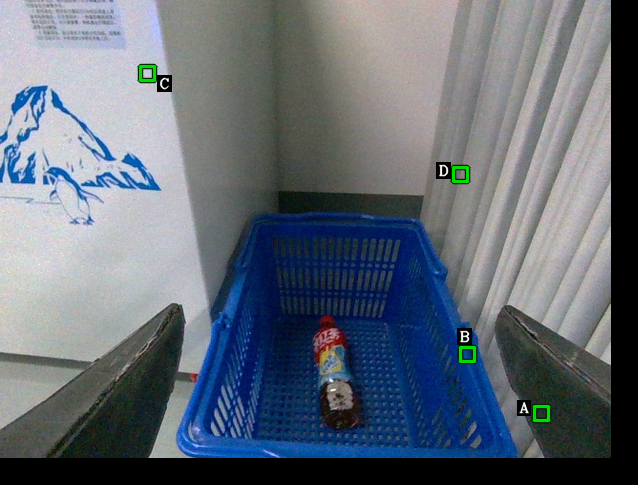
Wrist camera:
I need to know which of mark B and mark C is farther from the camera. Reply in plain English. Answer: Between mark B and mark C, the one lying at greater depth is mark B.
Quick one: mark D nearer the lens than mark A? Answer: No
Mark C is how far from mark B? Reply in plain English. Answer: The estimated distance from mark C to mark B is 453mm.
